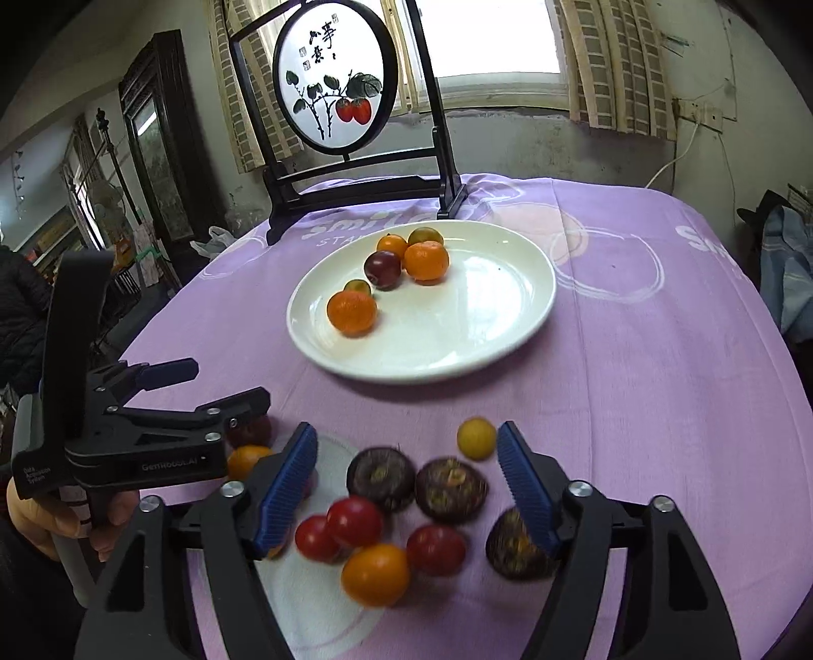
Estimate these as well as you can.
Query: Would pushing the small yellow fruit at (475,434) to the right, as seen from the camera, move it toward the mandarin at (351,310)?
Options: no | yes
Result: no
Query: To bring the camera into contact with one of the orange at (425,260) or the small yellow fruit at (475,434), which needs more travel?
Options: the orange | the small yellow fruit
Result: the orange
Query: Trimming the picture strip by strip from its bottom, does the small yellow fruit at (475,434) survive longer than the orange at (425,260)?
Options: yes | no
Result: no
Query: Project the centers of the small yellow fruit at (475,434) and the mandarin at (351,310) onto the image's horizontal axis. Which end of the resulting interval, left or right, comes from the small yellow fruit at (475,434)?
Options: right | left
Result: right
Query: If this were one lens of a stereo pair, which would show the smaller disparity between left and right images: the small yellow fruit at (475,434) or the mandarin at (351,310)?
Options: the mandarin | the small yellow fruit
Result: the mandarin
